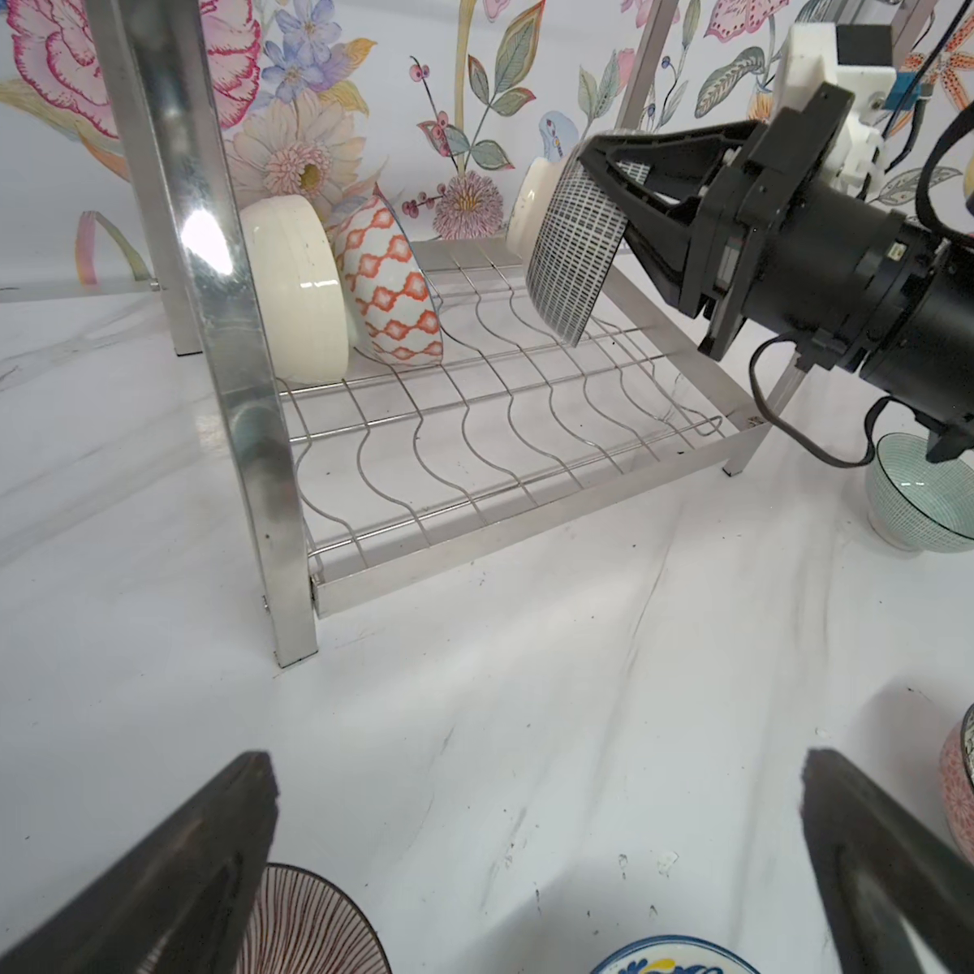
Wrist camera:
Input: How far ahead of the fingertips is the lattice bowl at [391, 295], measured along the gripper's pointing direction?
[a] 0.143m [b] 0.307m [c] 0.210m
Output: b
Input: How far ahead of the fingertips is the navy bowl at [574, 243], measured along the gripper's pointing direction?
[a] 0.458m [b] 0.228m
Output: b
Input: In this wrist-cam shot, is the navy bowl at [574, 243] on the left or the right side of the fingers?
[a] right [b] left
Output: a
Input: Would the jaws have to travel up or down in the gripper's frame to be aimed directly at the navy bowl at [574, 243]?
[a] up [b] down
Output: a
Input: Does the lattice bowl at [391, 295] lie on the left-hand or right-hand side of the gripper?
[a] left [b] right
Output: a
